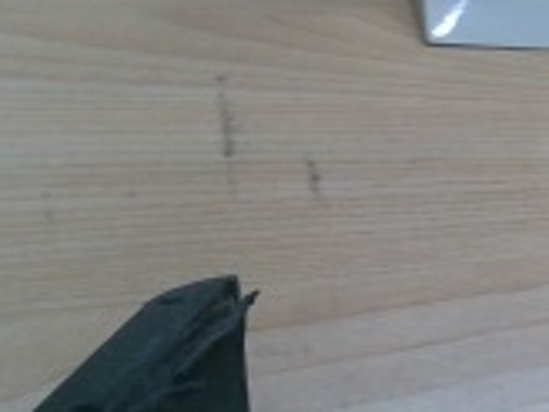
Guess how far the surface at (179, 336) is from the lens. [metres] 0.081
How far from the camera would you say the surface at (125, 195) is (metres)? 0.188
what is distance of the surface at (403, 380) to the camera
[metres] 0.162
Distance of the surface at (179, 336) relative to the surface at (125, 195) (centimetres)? 11.1
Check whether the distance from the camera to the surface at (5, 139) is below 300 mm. yes
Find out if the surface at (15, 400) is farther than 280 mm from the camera no
